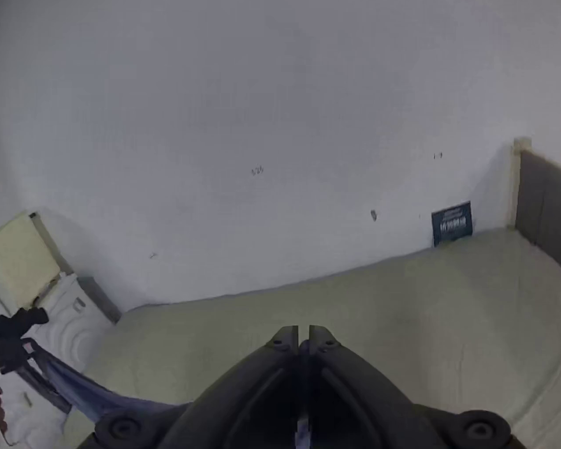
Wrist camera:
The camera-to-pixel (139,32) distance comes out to 24.0 inches.
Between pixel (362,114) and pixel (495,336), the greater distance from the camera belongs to pixel (362,114).
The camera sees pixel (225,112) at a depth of 29.1 inches.
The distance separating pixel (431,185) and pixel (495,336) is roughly 21.5 inches.
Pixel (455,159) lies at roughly 27.7 inches from the camera.
